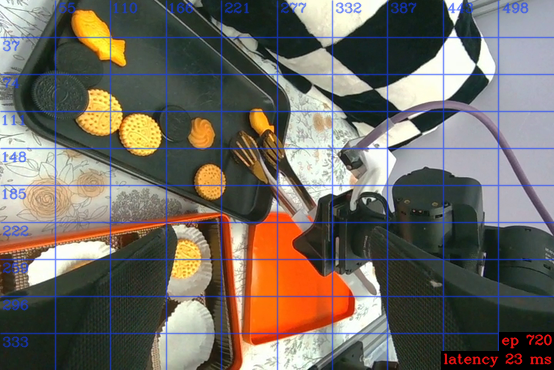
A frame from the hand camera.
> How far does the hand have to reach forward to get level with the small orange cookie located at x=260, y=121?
13.3 in
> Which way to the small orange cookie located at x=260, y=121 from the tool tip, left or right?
left
